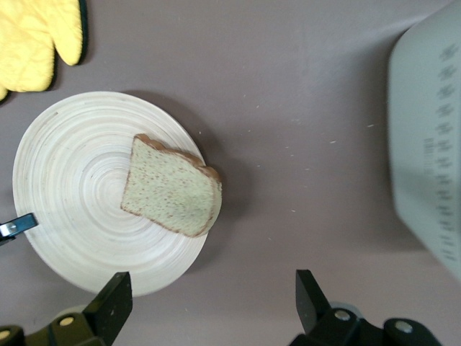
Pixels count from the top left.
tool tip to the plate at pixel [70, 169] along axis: 282 millimeters
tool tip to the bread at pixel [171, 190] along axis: 224 millimeters
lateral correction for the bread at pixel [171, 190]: left
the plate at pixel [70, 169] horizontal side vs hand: left
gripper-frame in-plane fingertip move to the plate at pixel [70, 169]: 241 millimeters to the left, then 36 millimeters up
